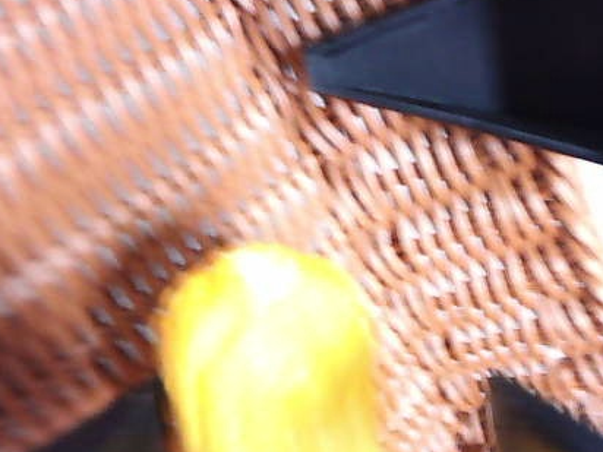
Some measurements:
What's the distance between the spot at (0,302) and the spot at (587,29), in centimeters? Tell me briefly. The straight-line distance between the spot at (0,302) and the spot at (587,29) is 12.3 cm.
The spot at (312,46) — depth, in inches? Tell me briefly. In this image, the depth of the spot at (312,46) is roughly 5.8 in.
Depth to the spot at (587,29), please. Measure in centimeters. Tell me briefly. Looking through the camera, the spot at (587,29) is about 12.2 cm away.
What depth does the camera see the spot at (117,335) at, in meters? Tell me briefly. The distance from the camera to the spot at (117,335) is 0.148 m.
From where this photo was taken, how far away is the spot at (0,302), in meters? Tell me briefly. The camera sees the spot at (0,302) at a depth of 0.133 m.
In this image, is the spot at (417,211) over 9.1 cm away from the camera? yes
